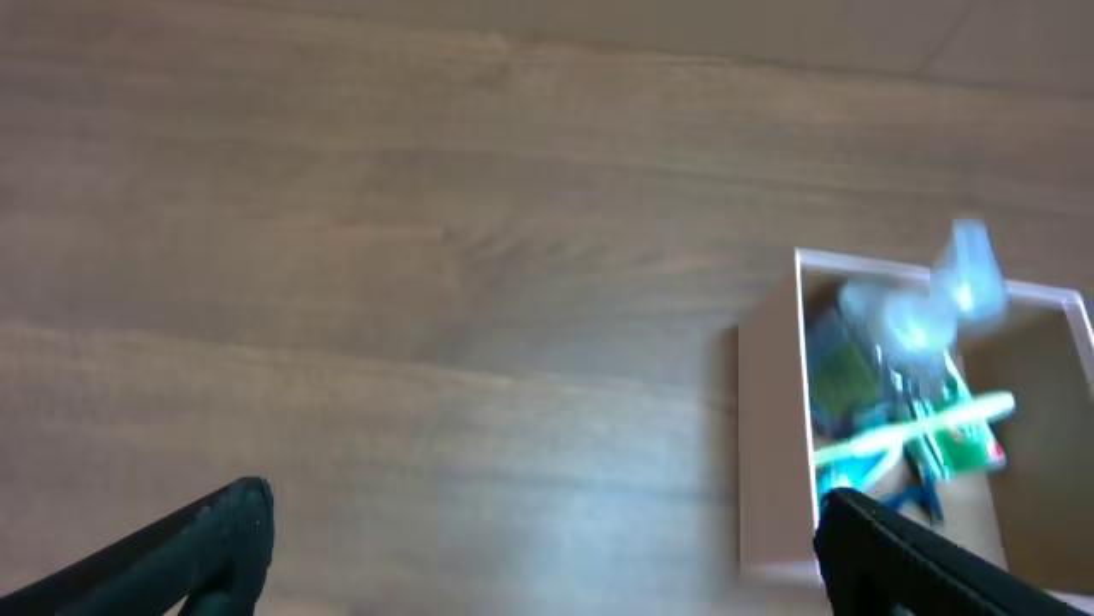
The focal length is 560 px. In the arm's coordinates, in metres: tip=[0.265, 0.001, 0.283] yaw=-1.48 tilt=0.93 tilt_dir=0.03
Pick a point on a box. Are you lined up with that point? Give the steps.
Box: pixel (1019, 510)
Where the gripper would land, going straight down: (510, 569)
Offset right in the picture: about 0.340 m
Offset up in the picture: about 0.037 m
Picture right, in the arm's axes = (cos(yaw), sin(yaw)) = (cos(-1.48), sin(-1.48)) = (0.091, -0.996)
Picture up, in the arm's axes = (-sin(yaw), cos(yaw)) = (0.996, 0.091)
Move = offset right * picture right + offset up * picture up = 0.340 * (0.091, -0.996) + 0.037 * (0.996, 0.091) = (0.068, -0.335) m
New position = tip + move = (0.265, 0.001) + (0.068, -0.335) = (0.333, -0.334) m
Distance to move = sqrt(0.068^2 + (-0.335)^2) = 0.342 m
Lined up (within 0.02 m)? 0.342 >= 0.02, so no
